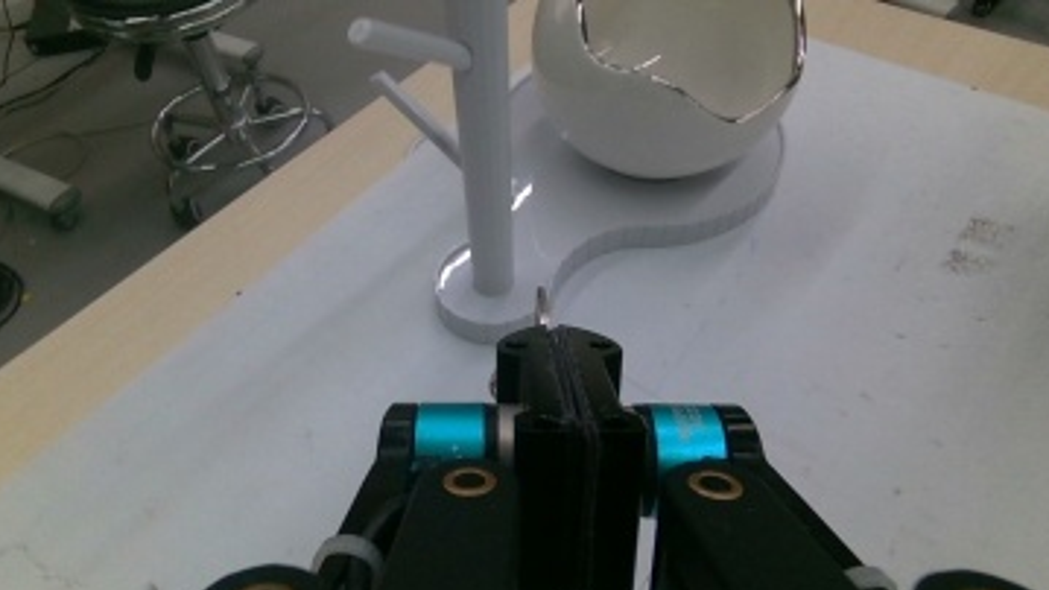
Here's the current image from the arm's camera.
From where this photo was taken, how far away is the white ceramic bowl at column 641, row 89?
About 27.7 centimetres.

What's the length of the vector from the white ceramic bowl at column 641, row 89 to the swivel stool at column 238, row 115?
About 116.8 centimetres.

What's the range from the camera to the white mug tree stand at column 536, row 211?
About 33.6 centimetres.

